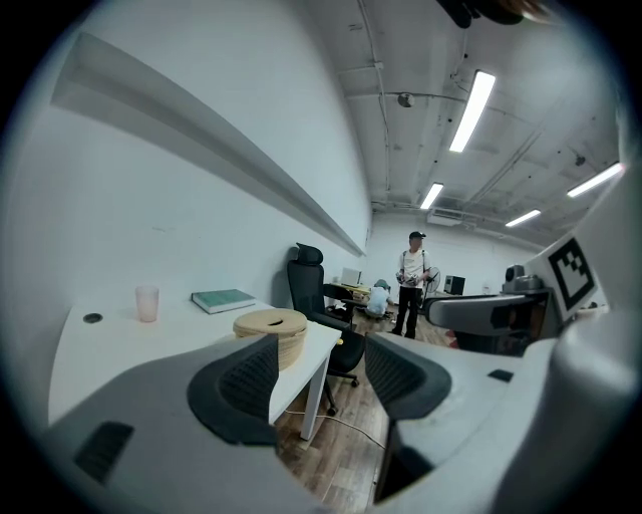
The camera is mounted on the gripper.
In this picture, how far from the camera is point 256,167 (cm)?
74.7
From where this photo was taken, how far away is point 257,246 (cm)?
89.6
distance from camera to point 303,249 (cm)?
123.8
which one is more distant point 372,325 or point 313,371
point 372,325
